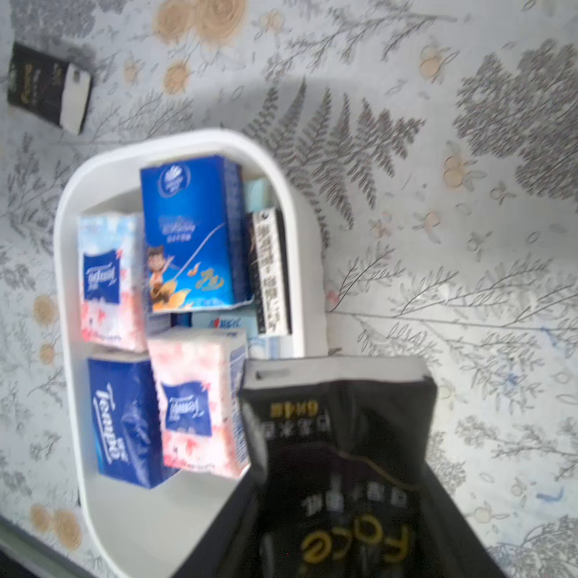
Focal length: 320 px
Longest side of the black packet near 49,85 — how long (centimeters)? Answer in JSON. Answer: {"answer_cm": 6.3}
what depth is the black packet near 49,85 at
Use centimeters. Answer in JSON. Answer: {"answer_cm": 24.6}
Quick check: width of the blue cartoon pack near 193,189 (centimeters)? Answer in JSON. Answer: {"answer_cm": 5.3}
